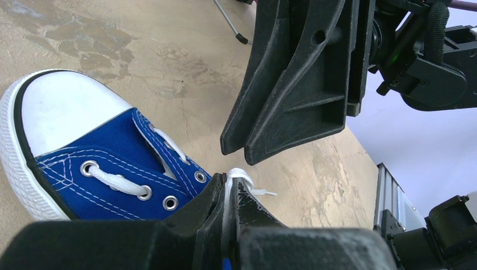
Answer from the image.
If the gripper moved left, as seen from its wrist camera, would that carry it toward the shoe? yes
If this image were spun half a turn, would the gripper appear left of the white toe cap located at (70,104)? yes
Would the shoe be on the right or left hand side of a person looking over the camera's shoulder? left
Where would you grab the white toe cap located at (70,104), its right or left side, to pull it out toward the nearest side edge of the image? left
